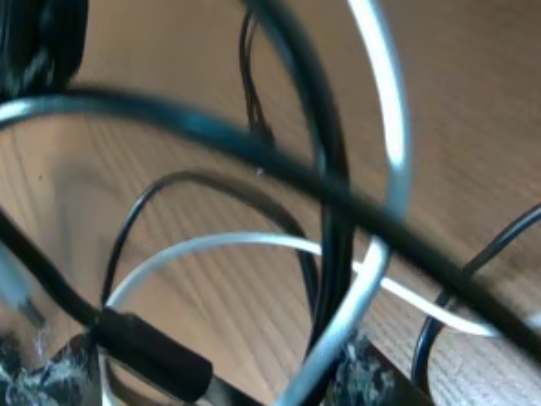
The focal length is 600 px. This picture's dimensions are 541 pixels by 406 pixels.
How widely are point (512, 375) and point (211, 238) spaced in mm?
149

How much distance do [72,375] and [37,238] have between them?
37.8 cm

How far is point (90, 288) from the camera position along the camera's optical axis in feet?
1.178

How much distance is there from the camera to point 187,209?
31.1 centimetres

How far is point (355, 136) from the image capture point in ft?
0.819

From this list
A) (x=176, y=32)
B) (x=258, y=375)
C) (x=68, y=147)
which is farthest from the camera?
(x=68, y=147)

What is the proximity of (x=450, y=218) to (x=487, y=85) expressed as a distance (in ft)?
0.161

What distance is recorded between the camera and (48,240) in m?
0.411

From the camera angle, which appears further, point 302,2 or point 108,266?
point 108,266

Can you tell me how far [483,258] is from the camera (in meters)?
0.204

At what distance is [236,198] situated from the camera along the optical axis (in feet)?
0.946

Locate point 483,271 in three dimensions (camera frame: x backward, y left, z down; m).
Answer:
(-0.203, -0.068, 0.022)

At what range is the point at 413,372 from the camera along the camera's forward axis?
21.1 cm

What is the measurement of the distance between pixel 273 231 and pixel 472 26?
115 mm

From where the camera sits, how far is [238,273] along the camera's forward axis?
0.905 ft

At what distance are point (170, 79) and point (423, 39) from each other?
0.537ft

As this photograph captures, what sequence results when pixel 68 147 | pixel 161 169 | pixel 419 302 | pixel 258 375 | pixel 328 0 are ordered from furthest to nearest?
1. pixel 68 147
2. pixel 161 169
3. pixel 328 0
4. pixel 258 375
5. pixel 419 302

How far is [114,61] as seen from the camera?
405 millimetres

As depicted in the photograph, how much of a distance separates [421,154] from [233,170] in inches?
3.92

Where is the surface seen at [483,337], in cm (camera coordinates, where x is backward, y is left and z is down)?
(-19.8, -6.6, 4.2)

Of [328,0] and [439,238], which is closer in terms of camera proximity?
[439,238]

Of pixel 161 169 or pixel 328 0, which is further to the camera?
pixel 161 169

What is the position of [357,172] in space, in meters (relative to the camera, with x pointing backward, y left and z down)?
(-0.246, -0.034, -0.012)
